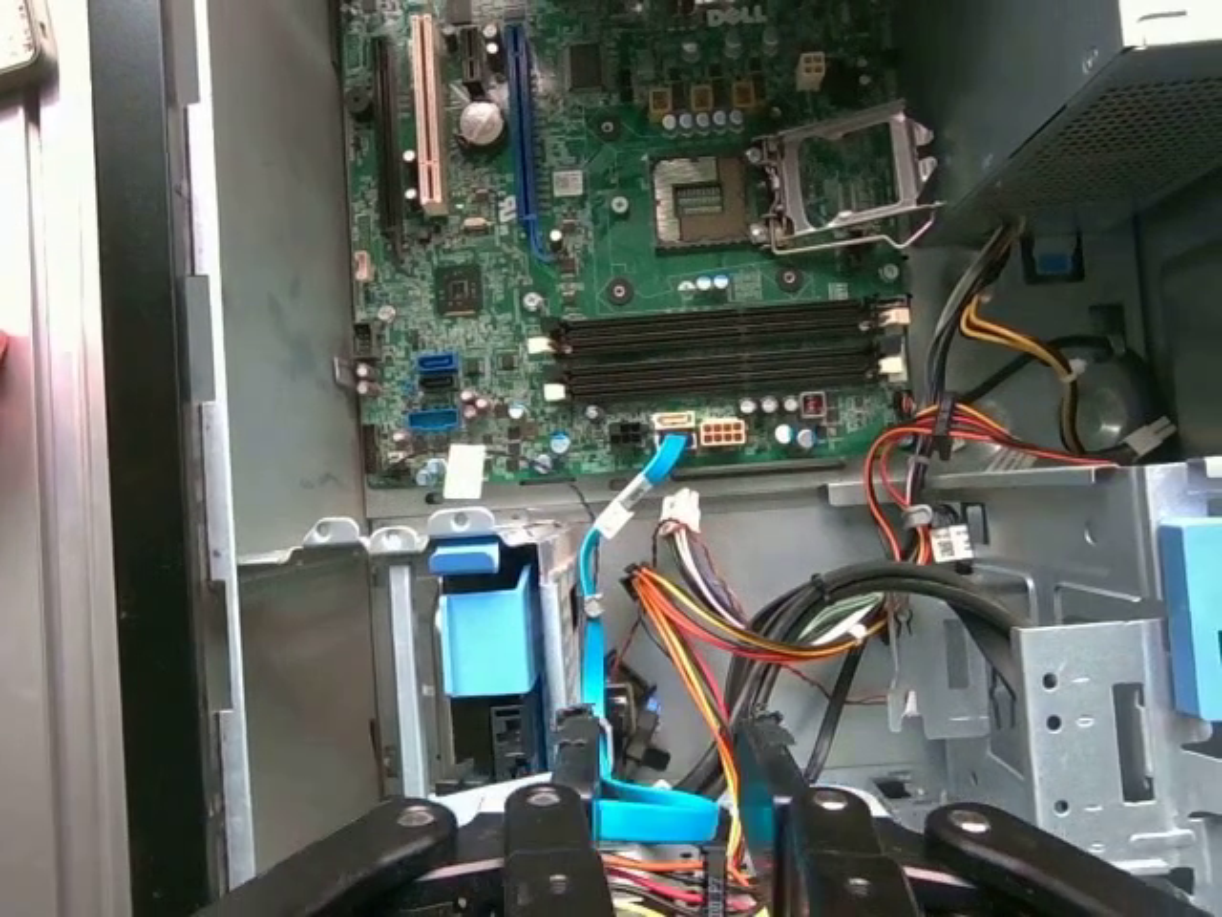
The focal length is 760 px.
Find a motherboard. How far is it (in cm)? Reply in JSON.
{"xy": [638, 214], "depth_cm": 33.9}
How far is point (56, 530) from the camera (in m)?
0.363
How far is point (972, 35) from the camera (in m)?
0.268
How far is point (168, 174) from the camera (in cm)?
18.5
